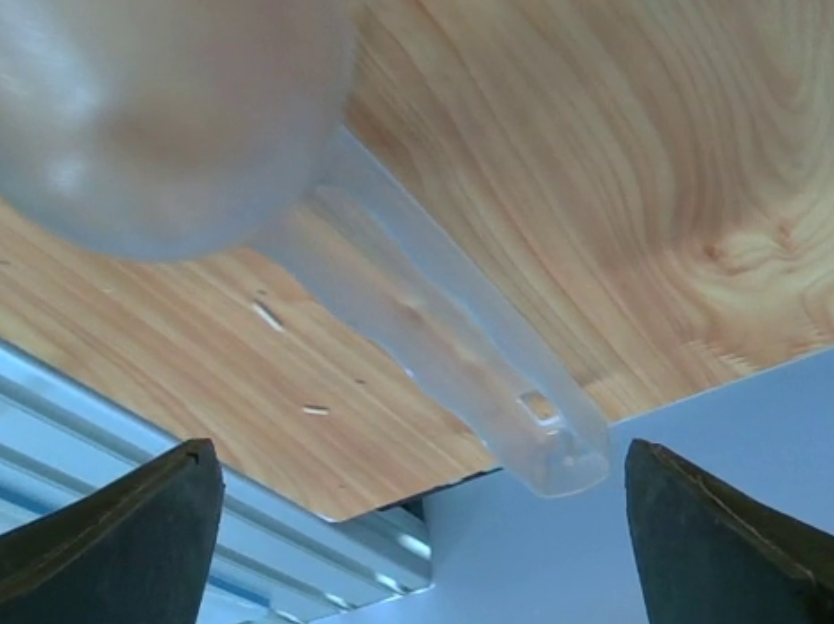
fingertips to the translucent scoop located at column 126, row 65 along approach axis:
18 mm
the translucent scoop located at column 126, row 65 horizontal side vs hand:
Left
